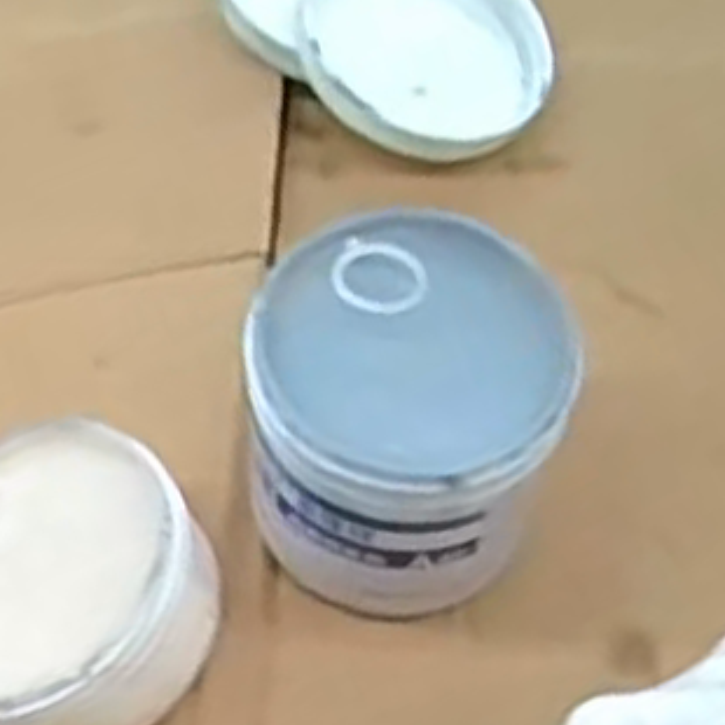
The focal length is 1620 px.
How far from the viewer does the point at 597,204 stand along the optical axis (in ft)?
1.81

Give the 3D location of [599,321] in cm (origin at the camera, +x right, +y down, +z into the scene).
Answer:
(7.7, -1.4, 52.8)

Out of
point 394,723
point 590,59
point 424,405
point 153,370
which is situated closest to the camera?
point 424,405

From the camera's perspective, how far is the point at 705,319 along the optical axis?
529mm

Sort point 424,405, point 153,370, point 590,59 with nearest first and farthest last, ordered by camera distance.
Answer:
1. point 424,405
2. point 153,370
3. point 590,59

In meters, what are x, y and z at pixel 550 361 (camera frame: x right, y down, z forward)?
(0.048, -0.001, 0.418)

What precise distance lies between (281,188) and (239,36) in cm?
5.9

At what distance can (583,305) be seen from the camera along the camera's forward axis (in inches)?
20.94

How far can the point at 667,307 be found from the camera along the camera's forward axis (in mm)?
530

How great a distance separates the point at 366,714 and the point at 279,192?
194mm

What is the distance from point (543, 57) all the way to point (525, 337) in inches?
7.45

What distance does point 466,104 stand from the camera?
0.56 m

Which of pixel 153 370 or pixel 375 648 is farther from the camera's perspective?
pixel 153 370

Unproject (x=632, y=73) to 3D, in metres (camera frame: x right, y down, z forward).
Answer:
(0.098, -0.105, 0.584)

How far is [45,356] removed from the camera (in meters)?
0.53

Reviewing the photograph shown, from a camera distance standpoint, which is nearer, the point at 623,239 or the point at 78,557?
the point at 78,557

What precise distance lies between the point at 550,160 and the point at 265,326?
0.604 feet

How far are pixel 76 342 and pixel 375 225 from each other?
0.14m

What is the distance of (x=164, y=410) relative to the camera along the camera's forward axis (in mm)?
505

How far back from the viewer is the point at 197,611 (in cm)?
44.2

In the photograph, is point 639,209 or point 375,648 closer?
point 375,648

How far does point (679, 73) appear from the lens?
0.58 metres

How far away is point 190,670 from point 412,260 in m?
0.12
